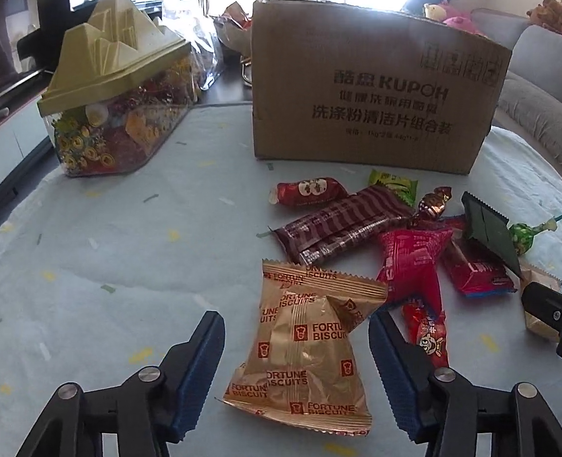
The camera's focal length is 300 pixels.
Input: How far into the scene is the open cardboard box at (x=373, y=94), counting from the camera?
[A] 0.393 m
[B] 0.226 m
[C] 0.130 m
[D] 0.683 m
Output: [B] 0.226 m
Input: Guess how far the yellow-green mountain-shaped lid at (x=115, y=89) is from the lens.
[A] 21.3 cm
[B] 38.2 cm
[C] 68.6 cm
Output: [A] 21.3 cm
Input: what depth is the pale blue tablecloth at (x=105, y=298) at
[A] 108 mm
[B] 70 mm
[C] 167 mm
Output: [C] 167 mm
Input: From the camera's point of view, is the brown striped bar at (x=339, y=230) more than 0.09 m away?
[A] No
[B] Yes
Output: [B] Yes
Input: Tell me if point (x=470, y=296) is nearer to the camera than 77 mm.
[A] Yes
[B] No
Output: [B] No
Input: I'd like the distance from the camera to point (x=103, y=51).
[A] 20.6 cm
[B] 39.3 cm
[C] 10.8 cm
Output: [A] 20.6 cm
